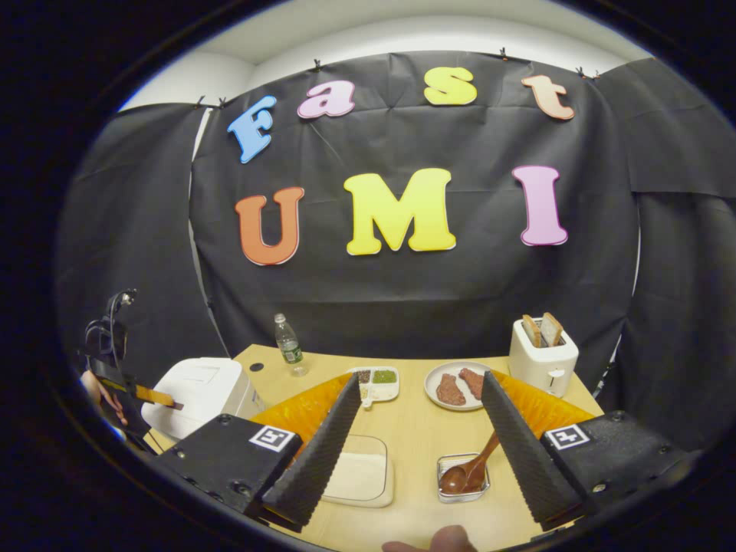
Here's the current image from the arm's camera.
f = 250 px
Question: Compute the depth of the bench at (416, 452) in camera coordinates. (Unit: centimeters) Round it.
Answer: The camera is 37 centimeters from the bench at (416, 452).

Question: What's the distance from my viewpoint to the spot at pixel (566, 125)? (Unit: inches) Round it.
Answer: I'd say 21 inches.

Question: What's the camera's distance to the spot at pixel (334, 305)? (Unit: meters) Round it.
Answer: That's 0.87 meters.

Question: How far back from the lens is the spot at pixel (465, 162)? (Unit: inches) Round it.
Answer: Somewhere near 28 inches.

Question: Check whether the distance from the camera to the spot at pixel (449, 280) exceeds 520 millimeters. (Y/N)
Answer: Y

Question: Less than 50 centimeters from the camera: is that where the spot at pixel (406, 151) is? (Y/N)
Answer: N

